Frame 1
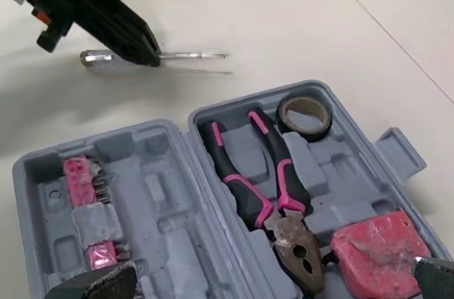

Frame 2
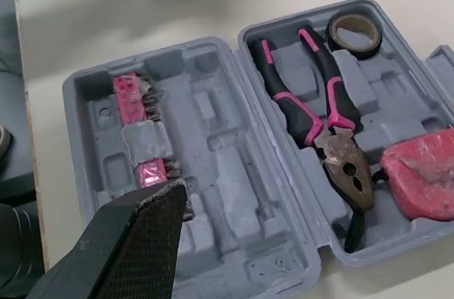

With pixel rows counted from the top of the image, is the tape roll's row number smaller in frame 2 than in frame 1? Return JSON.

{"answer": "yes"}

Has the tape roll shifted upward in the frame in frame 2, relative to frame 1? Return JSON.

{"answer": "yes"}

